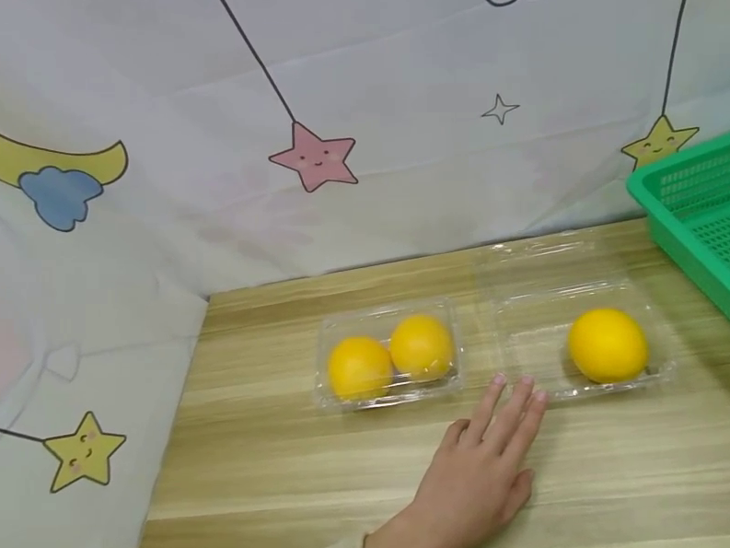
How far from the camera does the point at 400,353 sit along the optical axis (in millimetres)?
497

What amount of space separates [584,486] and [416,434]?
0.593 feet

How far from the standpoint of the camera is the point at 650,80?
1.502 ft

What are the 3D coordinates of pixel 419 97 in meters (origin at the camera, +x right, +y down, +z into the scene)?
(0.057, -0.202, 0.473)

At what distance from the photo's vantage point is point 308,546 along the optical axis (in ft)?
1.49

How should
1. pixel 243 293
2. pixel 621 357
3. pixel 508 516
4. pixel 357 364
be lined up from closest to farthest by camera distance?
1. pixel 508 516
2. pixel 621 357
3. pixel 357 364
4. pixel 243 293

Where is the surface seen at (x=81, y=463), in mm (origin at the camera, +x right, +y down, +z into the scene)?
(-290, 218, 490)

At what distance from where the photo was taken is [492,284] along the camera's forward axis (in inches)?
22.90

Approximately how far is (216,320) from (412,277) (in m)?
0.31

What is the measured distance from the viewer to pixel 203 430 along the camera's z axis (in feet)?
1.90

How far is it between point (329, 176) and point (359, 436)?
344 mm

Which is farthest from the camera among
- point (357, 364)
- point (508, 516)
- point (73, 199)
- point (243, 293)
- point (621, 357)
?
point (243, 293)

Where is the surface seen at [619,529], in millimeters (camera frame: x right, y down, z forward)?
(228, 254, 369)

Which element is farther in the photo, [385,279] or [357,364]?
[385,279]

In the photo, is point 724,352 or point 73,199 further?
point 73,199

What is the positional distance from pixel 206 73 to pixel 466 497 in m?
0.50

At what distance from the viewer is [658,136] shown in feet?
1.68

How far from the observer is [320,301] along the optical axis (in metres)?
0.67

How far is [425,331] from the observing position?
501 millimetres

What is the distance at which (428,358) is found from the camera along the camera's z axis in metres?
0.48

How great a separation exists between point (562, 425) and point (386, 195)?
365 millimetres

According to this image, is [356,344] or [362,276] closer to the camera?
[356,344]

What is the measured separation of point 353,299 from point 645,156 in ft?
1.42
